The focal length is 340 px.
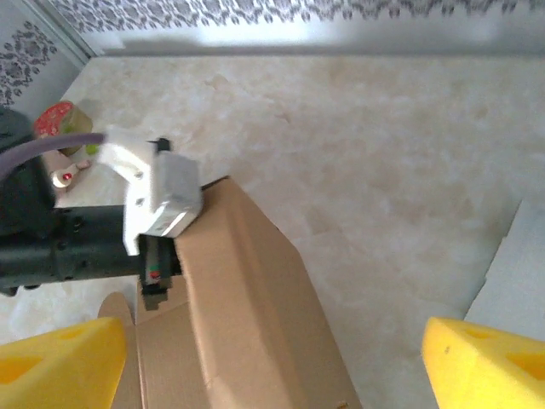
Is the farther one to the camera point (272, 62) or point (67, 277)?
point (272, 62)

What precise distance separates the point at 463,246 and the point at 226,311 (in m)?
0.23

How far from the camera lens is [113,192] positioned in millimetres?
489

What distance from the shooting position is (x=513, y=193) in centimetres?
30.7

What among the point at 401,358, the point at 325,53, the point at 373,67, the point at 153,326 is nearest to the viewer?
the point at 401,358

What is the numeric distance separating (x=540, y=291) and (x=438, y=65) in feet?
0.91

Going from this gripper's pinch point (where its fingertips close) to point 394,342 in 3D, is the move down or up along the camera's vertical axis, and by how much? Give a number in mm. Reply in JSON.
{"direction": "down", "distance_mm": 80}

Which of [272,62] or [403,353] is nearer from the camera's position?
[403,353]

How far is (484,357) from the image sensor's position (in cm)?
6.9

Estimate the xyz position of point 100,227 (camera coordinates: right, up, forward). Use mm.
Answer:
(-122, -14, 236)

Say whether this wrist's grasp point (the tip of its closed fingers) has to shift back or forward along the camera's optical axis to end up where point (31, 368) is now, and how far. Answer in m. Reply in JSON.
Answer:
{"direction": "back", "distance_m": 0.027}

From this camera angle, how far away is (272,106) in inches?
18.19

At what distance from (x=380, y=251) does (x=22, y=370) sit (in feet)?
0.98

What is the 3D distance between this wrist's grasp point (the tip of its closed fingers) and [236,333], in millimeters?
91

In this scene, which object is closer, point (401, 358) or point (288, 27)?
point (401, 358)

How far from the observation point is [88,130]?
576 millimetres

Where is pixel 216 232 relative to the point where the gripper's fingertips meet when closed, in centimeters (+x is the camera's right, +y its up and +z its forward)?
(-3.5, 2.0, 11.5)

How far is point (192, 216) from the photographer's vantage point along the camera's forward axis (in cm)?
20.8

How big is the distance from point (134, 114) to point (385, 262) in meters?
0.47

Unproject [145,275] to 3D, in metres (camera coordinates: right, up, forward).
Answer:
(-0.088, -0.047, 0.232)

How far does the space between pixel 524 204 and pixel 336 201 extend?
0.17 metres

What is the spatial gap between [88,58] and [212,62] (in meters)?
0.37

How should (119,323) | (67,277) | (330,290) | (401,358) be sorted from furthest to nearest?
(330,290)
(401,358)
(67,277)
(119,323)

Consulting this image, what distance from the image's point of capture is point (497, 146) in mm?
332

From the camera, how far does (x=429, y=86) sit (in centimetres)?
39.2

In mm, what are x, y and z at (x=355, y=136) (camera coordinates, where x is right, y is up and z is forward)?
(97, 84, 394)

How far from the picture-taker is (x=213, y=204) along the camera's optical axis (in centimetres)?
22.0
